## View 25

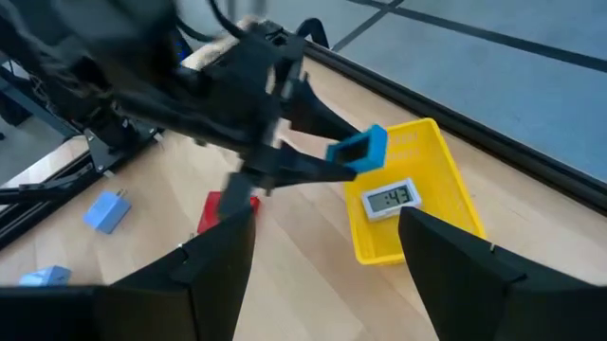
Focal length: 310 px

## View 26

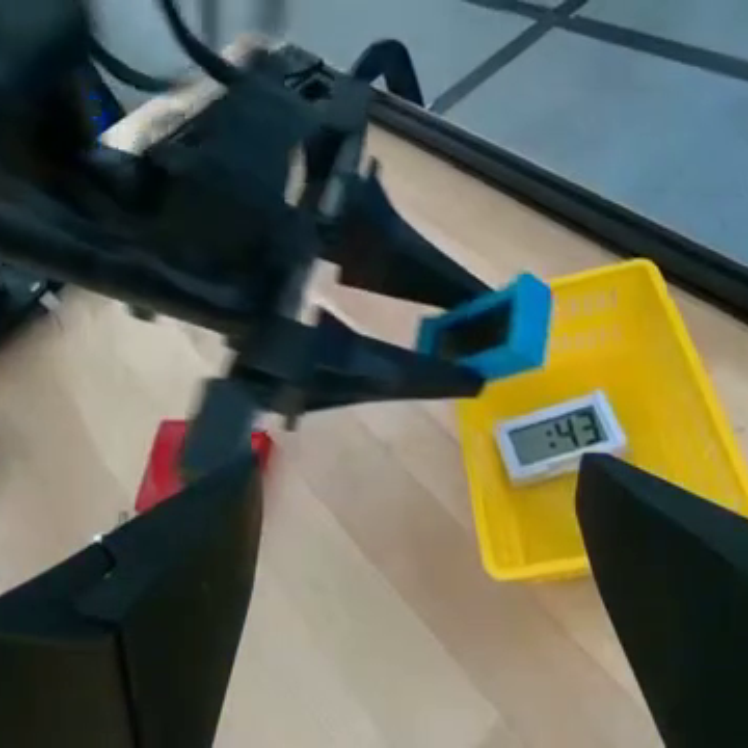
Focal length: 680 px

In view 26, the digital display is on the right.
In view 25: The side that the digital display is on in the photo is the right.
